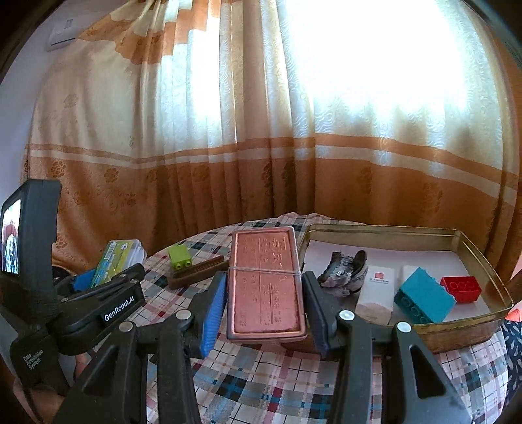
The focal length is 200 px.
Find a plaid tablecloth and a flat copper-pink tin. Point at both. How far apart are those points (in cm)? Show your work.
Plaid tablecloth: pixel (261, 375), depth ≈ 14.7 cm
Flat copper-pink tin: pixel (266, 284), depth ≈ 11.1 cm
Gap across the image ≈ 10.5 cm
Depth gap = 14.7 − 11.1 = 3.6 cm
Distance = √(gap across the image² + depth gap²) = √(10.5² + 3.6²) = 11.1 cm
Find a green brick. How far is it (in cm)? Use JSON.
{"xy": [180, 258], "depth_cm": 28.7}
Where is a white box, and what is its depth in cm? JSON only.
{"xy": [375, 290], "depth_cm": 18.7}
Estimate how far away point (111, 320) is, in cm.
8.8
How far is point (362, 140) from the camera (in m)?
0.45
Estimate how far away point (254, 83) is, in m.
0.51
